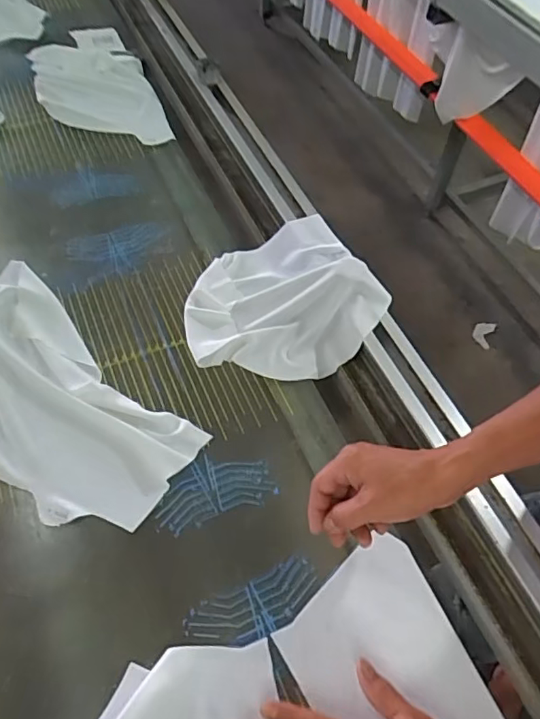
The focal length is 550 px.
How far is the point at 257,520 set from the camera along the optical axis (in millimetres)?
547

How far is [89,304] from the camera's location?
2.243 feet

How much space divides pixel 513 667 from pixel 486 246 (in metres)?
1.63

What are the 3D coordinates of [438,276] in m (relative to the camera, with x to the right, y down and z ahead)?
(0.552, -0.271, 1.793)

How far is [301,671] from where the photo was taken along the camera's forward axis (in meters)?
0.47

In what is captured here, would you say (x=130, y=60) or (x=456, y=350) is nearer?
(x=130, y=60)

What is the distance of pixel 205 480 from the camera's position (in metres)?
0.56

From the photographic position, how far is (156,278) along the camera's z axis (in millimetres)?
712

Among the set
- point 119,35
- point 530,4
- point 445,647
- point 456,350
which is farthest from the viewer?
point 456,350

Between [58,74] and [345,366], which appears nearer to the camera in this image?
[345,366]

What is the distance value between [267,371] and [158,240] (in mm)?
256

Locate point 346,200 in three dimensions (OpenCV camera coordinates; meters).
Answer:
(0.268, -0.559, 1.916)

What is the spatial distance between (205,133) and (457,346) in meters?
1.05

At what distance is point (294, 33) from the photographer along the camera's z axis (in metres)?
2.28

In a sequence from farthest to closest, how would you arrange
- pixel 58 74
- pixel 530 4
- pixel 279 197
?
pixel 530 4, pixel 58 74, pixel 279 197

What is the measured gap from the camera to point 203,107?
36.10 inches

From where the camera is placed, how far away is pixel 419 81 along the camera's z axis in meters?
1.56

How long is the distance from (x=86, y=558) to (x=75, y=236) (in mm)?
437

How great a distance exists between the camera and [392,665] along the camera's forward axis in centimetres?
48.4

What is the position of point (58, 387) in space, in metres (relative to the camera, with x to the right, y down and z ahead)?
(-0.233, 0.031, 0.603)

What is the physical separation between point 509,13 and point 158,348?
3.597 feet

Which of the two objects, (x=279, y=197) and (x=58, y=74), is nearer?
(x=279, y=197)

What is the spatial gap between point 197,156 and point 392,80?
1.04 m
